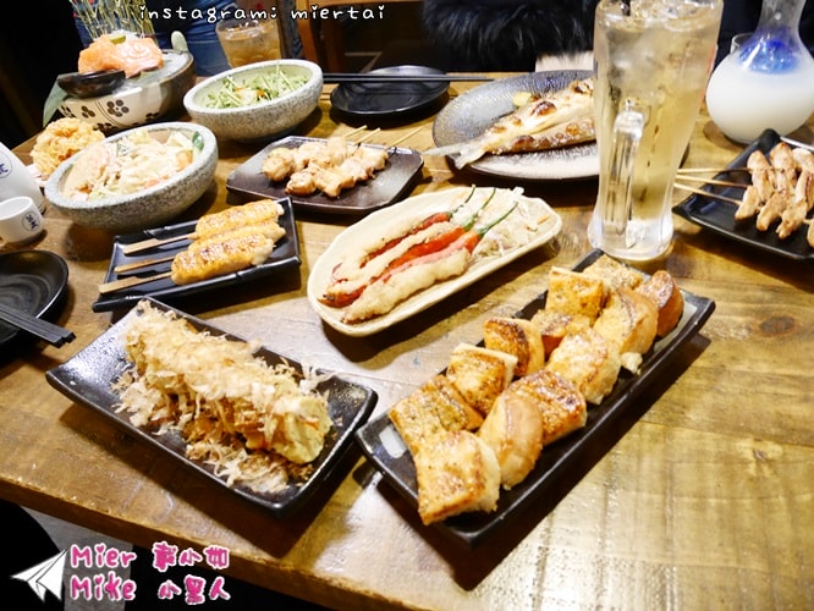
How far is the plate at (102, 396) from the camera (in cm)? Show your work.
Edges: (108, 329), (337, 460)
Real span ≈ 18.2 cm
Apparent span = √((337 - 108)² + (460 - 329)²) = 264 px
Focal length ≈ 560 px
Distance from the camera = focal length · real span / apparent span = 560 · 18.2 / 264 = 38.6 cm
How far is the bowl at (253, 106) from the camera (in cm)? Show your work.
Edges: (187, 113), (323, 82)
Real span ≈ 18.6 cm
Apparent span = √((323 - 187)² + (113 - 82)²) = 139 px
Distance from the camera = focal length · real span / apparent span = 560 · 18.6 / 139 = 74.9 cm
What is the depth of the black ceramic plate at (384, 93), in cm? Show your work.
Edges: (330, 99), (449, 86)
Real span ≈ 16.4 cm
Apparent span = √((449 - 330)² + (99 - 86)²) = 120 px
Distance from the camera = focal length · real span / apparent span = 560 · 16.4 / 120 = 76.5 cm
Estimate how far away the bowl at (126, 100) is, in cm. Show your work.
Edges: (62, 115), (191, 54)
Real span ≈ 20.9 cm
Apparent span = √((191 - 62)² + (115 - 54)²) = 143 px
Distance from the camera = focal length · real span / apparent span = 560 · 20.9 / 143 = 81.8 cm
